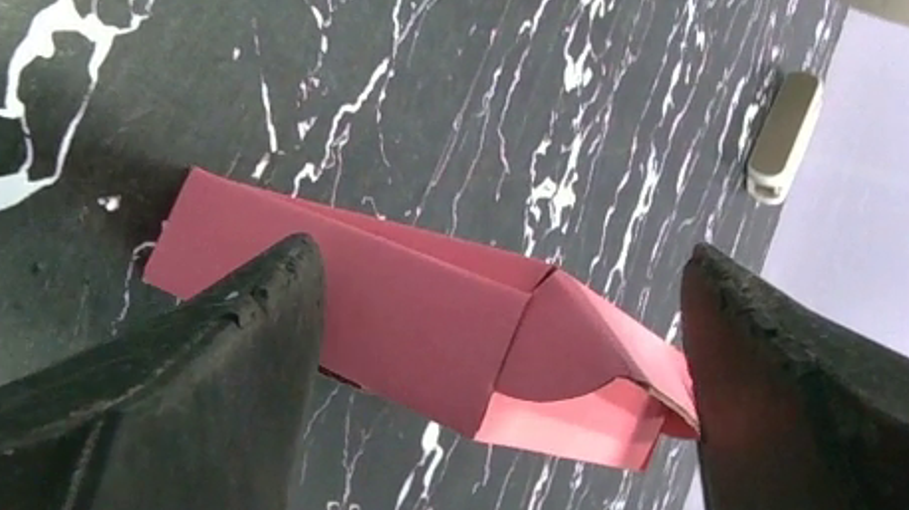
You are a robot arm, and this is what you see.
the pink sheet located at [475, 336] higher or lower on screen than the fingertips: lower
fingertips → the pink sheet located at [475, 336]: 0.014 metres
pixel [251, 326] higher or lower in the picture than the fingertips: lower
